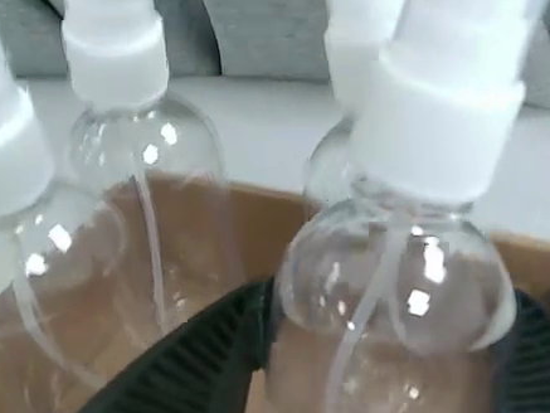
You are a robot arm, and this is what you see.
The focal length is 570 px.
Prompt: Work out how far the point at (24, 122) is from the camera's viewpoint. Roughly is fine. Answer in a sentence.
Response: The camera is separated from the point at (24, 122) by 0.11 m.

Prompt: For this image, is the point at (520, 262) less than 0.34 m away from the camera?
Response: yes

